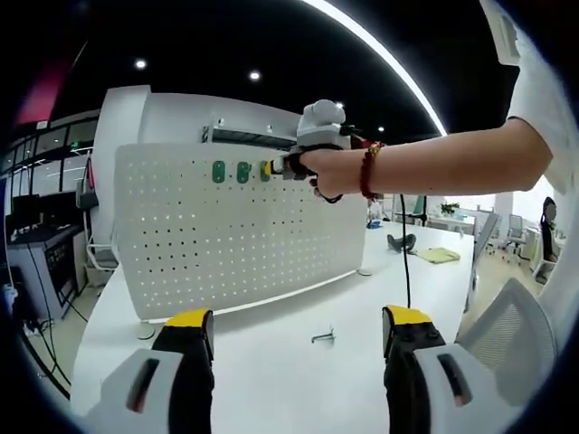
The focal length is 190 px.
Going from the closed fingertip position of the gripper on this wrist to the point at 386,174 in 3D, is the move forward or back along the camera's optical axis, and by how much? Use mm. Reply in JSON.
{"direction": "forward", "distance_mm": 50}

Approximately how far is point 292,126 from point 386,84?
193.9 cm

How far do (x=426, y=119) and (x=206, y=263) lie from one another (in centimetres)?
511.8

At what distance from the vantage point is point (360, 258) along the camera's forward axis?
2.196 ft

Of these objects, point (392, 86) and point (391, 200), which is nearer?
point (392, 86)

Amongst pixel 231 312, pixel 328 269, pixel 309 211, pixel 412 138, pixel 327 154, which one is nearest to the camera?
pixel 327 154

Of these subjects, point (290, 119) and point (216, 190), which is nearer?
point (216, 190)

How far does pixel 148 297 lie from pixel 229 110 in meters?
3.032

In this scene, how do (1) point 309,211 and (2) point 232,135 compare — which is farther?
(2) point 232,135

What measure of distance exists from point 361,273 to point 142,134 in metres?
2.965

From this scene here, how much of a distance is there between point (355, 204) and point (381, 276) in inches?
10.83

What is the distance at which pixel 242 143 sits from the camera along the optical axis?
8.747ft

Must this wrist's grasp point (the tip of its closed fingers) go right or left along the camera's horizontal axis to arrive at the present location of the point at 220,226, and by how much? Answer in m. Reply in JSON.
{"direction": "left", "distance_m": 0.147}

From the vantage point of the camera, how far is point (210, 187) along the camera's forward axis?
34.4cm

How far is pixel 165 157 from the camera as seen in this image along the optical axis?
0.281 metres

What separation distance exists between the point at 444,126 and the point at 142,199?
471.5 cm

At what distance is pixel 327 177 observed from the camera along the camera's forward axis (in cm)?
23.7

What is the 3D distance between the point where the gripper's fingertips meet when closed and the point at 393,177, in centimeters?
14.8

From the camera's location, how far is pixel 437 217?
280.1 centimetres

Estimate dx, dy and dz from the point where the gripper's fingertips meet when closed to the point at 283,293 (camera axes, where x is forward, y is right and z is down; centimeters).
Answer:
(36.0, -2.6, 14.1)

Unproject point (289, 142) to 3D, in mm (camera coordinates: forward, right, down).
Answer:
(2784, -71, -1220)

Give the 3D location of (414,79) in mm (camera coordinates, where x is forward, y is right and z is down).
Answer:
(1548, 1526, -1805)

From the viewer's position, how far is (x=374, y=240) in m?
1.128

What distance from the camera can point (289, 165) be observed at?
0.302m

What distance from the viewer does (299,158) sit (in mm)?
284

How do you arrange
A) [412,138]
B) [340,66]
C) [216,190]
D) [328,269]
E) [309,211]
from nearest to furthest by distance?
[216,190] → [309,211] → [328,269] → [340,66] → [412,138]

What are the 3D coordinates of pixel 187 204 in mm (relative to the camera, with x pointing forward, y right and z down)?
(323, -203, -32)
